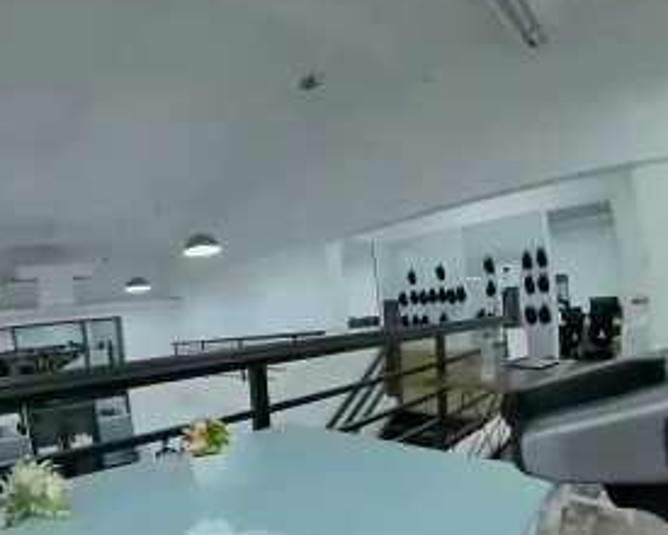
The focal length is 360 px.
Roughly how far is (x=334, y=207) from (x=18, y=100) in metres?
3.487

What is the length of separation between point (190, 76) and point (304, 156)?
67.71 inches

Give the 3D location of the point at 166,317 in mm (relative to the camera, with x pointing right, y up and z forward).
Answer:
(-3136, -865, 6426)

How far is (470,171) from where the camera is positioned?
366.6 centimetres

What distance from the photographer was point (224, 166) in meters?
4.791

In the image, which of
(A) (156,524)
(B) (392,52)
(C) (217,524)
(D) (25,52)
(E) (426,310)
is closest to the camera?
(C) (217,524)

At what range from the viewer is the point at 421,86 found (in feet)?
12.753

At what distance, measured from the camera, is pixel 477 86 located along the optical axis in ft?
11.716

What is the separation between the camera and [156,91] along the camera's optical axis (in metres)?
3.209

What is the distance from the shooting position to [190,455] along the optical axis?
0.628 m

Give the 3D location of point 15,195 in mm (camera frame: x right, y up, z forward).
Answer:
(-3827, 1160, 3565)

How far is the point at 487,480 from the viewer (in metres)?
0.651

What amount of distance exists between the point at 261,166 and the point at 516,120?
299.6 centimetres

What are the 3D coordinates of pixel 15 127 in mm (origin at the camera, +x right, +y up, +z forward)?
(-2917, 1595, 2744)

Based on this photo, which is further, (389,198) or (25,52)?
(389,198)

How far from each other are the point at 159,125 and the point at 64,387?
3689 mm

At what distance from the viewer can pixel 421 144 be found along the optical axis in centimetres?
389.4

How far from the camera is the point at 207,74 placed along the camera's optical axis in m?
3.247

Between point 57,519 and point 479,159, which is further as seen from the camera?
point 479,159

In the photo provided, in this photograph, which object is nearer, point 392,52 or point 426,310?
point 392,52

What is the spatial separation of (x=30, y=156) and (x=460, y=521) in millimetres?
4689

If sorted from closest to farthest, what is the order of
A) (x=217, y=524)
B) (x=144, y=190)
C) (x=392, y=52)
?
(x=217, y=524)
(x=392, y=52)
(x=144, y=190)

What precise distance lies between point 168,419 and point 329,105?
5734 mm
